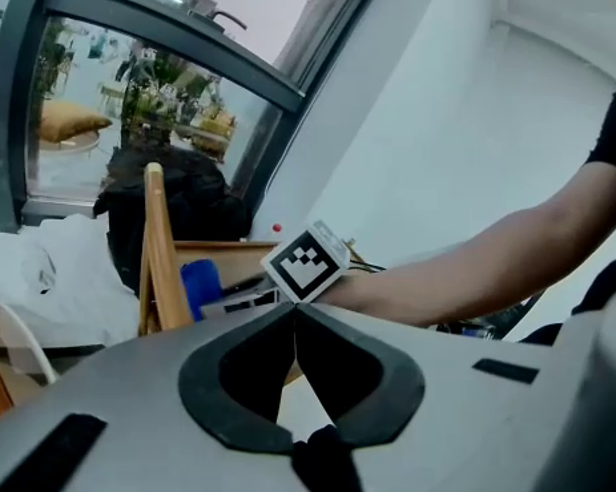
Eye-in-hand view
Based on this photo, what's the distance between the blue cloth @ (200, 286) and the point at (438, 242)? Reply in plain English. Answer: They're about 141.9 cm apart.
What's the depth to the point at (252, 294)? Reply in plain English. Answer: Depth: 22.0 cm.
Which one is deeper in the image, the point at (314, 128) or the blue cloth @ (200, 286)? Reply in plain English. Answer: My answer is the point at (314, 128).
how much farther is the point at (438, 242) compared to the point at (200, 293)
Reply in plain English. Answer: It's 100.4 cm deeper.
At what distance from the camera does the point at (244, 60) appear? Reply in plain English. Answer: It's roughly 41.6 cm from the lens.
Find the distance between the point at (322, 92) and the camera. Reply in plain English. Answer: Roughly 60.5 cm from the viewpoint.
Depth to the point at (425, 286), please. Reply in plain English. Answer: That's 18.9 cm.
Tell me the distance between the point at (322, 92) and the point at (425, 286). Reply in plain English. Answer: Looks like 73.4 cm.
